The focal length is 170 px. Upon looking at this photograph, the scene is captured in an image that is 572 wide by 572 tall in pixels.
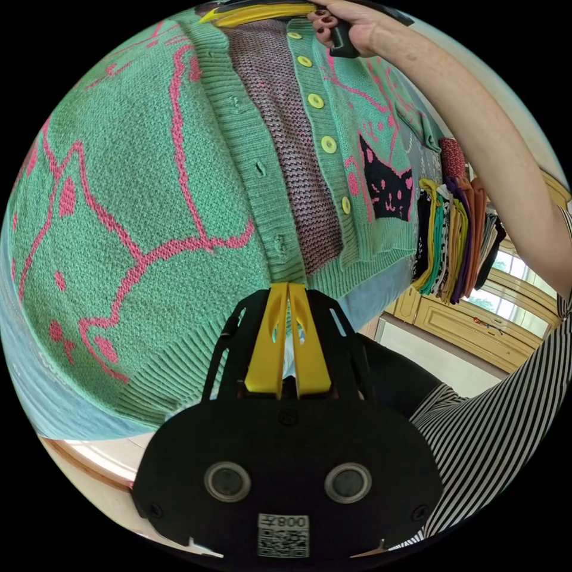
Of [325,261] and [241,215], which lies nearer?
[241,215]

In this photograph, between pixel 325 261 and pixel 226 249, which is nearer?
pixel 226 249

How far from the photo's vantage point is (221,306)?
0.146 m

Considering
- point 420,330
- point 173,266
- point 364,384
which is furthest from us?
point 420,330

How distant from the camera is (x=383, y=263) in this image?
294mm

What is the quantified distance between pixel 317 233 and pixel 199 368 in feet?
0.650

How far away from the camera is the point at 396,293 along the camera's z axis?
0.404m

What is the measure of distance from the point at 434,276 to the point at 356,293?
1.244ft

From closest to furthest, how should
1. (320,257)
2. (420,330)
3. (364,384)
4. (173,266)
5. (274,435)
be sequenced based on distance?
1. (274,435)
2. (364,384)
3. (173,266)
4. (320,257)
5. (420,330)

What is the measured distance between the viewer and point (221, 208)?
117 mm

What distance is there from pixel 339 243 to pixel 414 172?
421mm

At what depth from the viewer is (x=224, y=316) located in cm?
15.1

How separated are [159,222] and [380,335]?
2.358 m

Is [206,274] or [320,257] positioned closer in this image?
[206,274]

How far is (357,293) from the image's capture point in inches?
11.20

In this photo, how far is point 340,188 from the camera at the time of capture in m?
0.178

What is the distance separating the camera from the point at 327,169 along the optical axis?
16.3cm

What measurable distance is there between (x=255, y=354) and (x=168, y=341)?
4.26 inches

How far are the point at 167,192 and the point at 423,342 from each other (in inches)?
85.41

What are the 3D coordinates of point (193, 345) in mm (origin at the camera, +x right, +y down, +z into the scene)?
(-91, 51, 142)

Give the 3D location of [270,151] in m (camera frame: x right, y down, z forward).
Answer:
(-0.016, -0.126, 0.119)

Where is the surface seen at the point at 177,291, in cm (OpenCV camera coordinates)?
(-9.1, 0.0, 12.1)

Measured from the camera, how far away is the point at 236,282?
0.148m
